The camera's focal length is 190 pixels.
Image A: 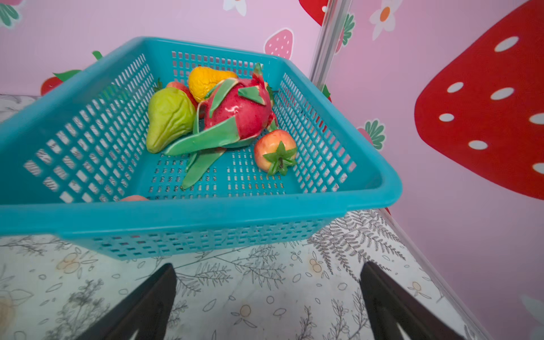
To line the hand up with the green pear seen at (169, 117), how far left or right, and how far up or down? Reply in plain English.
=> To line the gripper up with the green pear seen at (169, 117), it should move 5.2 inches left and 1.0 inches up.
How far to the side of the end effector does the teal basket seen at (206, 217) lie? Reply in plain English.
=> The side offset from the fingertips to the teal basket seen at (206, 217) works out to 1.2 inches left.
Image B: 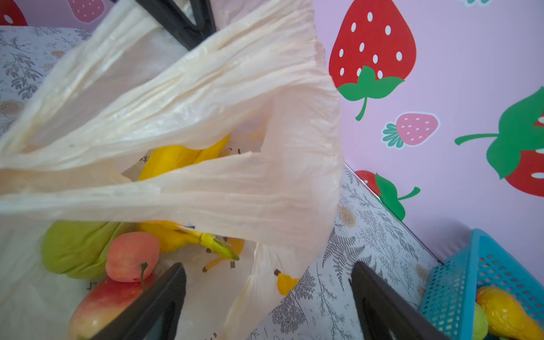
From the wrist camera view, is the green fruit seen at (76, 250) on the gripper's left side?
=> Yes.
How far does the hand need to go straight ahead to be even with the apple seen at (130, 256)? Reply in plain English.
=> Depth-wise, along the approach, the apple seen at (130, 256) lies in front of the fingers by 2.1 inches.
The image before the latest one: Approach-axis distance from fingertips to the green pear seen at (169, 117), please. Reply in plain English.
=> In the gripper's forward direction, the gap from the tips to the green pear seen at (169, 117) measures 7.8 inches.
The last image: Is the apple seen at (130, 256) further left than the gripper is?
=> Yes.
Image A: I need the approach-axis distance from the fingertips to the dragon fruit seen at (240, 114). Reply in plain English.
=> Ignoring sideways offset, the dragon fruit seen at (240, 114) is ahead of the fingertips along the tool axis by 7.6 inches.
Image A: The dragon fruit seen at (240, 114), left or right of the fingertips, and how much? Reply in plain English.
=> Laterally, the dragon fruit seen at (240, 114) lies away from the gripper tips by 1.3 inches left.
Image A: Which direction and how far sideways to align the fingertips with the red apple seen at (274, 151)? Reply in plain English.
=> The horizontal offset in the image from the tool tip to the red apple seen at (274, 151) is 0.4 inches right.
